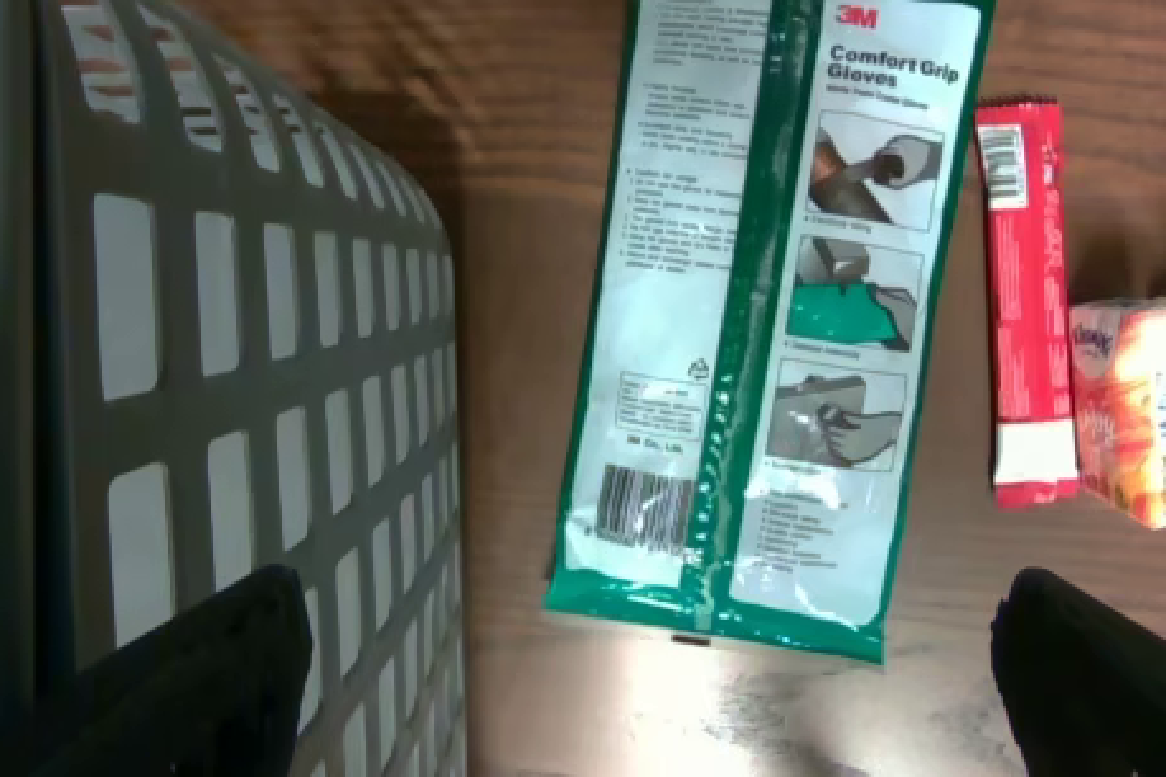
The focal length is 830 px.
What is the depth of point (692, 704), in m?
0.347
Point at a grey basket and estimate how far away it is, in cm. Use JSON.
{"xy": [250, 410], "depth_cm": 14.7}
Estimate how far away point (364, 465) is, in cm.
21.0
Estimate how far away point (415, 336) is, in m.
0.273
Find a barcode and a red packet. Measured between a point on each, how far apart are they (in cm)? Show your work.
Barcode: at (646, 498), depth ≈ 32.7 cm
Red packet: at (1019, 125), depth ≈ 31.5 cm
Gap across the image ≈ 20.4 cm
Depth gap = 32.7 - 31.5 = 1.2 cm
Straight-line distance = √(gap across the image² + depth gap²) = √(20.4² + 1.2²) = 20.4 cm
